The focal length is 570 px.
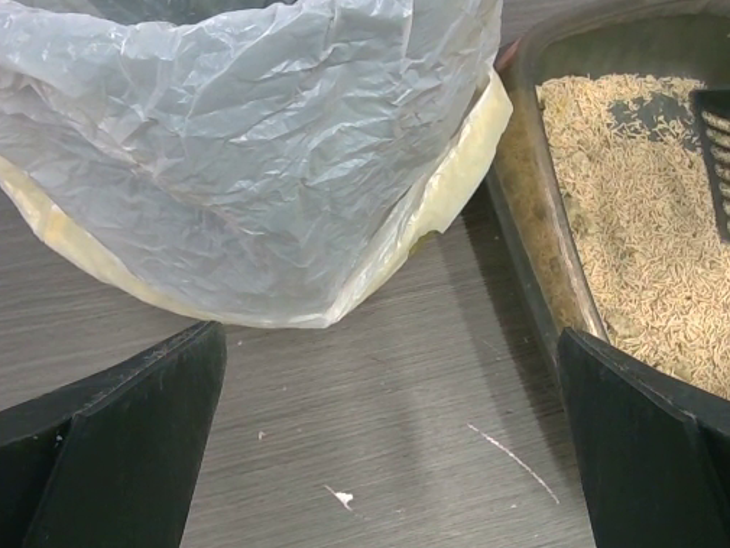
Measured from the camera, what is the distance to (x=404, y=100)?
0.191 meters

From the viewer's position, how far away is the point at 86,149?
225mm

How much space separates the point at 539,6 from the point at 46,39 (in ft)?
1.462

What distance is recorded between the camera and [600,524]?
11.6 cm

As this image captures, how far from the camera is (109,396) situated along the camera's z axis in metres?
0.095

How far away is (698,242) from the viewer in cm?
40.7

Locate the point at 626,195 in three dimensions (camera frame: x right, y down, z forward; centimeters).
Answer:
(19.9, -5.9, 42.0)

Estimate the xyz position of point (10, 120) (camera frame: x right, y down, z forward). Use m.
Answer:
(-0.133, -0.058, 0.218)

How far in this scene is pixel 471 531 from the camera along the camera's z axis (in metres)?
0.368

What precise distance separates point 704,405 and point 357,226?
0.172m

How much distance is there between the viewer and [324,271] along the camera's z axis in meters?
0.253

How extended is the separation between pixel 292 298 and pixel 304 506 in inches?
6.96

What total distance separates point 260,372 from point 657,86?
0.394 meters

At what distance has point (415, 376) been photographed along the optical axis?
39.6 centimetres

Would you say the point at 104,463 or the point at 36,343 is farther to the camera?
the point at 36,343

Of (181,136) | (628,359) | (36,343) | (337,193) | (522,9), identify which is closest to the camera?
(628,359)

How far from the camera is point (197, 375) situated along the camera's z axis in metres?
0.132

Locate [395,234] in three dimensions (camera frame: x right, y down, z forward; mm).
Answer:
(17, -21, 306)

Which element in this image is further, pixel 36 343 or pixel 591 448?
pixel 36 343

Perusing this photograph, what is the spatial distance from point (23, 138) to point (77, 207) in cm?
3.8

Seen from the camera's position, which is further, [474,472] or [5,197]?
[5,197]

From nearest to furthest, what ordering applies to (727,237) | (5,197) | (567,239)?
(727,237), (567,239), (5,197)

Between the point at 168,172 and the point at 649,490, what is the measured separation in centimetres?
15.5
